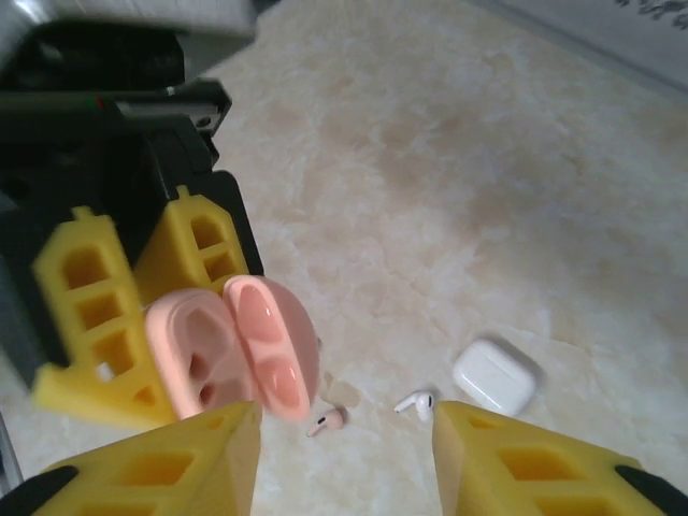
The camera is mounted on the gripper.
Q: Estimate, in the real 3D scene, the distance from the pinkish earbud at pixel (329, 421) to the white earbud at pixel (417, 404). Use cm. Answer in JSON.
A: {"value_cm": 7.4}
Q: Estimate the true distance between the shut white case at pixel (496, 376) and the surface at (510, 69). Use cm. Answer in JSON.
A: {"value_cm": 34.0}
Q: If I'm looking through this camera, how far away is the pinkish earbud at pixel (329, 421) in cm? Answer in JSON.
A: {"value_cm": 34.8}
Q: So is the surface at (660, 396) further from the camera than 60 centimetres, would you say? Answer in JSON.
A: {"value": false}
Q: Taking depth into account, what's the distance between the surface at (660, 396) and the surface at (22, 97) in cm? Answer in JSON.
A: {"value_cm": 40.5}
